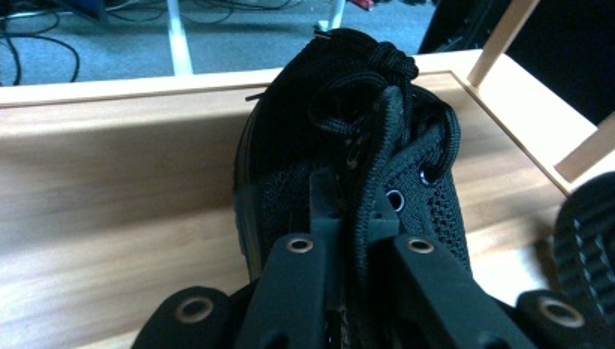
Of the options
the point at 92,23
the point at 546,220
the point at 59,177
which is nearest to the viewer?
the point at 59,177

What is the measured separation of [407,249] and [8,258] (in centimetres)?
21.8

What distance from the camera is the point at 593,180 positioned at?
0.210 metres

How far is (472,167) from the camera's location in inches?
11.22

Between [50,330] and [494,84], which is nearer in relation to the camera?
[50,330]

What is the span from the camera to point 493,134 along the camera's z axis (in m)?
0.319

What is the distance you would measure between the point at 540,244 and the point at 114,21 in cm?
173.7

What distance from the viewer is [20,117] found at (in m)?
0.236

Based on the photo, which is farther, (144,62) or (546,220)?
(144,62)

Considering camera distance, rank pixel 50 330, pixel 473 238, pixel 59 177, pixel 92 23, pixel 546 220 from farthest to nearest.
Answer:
pixel 92 23, pixel 546 220, pixel 473 238, pixel 59 177, pixel 50 330

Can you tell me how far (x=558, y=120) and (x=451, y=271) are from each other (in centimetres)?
39.5

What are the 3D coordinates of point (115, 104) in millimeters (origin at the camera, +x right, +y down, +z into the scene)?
(-155, -57, 260)

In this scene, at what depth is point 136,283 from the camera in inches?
7.13

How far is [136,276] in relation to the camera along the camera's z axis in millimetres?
184

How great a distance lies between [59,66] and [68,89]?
1241mm

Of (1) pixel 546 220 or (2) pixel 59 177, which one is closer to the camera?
(2) pixel 59 177

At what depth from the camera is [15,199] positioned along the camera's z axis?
0.198 metres

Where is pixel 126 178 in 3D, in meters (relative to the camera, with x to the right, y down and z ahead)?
(-0.124, 0.003, 0.221)

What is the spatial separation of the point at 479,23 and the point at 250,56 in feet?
3.100

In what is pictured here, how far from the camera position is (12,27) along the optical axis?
50.89 inches

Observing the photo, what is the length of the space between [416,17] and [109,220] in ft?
6.959

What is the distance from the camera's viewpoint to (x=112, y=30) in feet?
4.547

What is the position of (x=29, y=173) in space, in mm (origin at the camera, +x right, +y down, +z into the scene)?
(-183, -1, 211)
